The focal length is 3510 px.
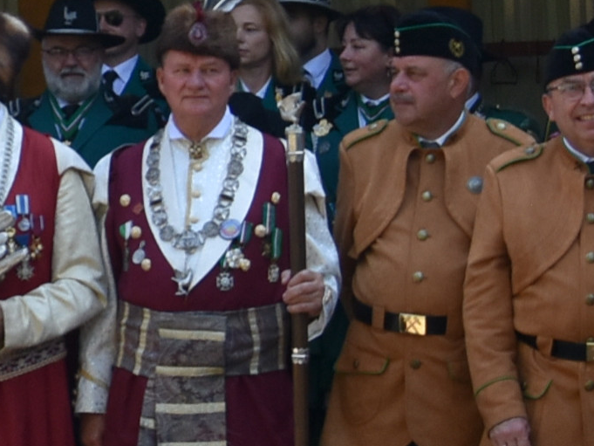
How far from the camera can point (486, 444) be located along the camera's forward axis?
1038 centimetres

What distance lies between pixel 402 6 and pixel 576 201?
747 centimetres

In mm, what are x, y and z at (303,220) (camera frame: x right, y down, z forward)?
(20, -8, 10253)

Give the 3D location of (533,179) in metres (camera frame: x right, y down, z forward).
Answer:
(0.70, -0.13, 10.37)

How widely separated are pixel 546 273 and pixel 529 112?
7.52 meters

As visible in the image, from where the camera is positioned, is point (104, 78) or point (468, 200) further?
point (104, 78)

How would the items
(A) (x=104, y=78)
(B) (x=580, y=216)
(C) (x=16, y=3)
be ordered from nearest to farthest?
(B) (x=580, y=216), (A) (x=104, y=78), (C) (x=16, y=3)

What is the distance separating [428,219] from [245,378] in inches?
32.7

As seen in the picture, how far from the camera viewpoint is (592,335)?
10074 mm

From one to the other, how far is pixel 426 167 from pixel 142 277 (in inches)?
42.5

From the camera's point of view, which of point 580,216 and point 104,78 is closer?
point 580,216

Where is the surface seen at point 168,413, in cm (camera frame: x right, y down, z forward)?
(-38, 57, 1044)

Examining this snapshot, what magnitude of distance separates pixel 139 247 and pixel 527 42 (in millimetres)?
7249

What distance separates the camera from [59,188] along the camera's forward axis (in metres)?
10.8

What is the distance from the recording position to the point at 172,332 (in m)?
10.4

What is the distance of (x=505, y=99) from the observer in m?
17.8

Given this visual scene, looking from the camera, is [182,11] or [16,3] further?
[16,3]

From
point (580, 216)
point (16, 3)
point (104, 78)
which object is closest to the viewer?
point (580, 216)

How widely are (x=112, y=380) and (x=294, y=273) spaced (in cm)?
84

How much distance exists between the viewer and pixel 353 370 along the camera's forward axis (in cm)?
1105

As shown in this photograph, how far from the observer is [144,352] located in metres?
10.5

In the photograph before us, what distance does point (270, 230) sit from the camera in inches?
417

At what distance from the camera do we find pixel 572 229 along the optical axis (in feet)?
33.4
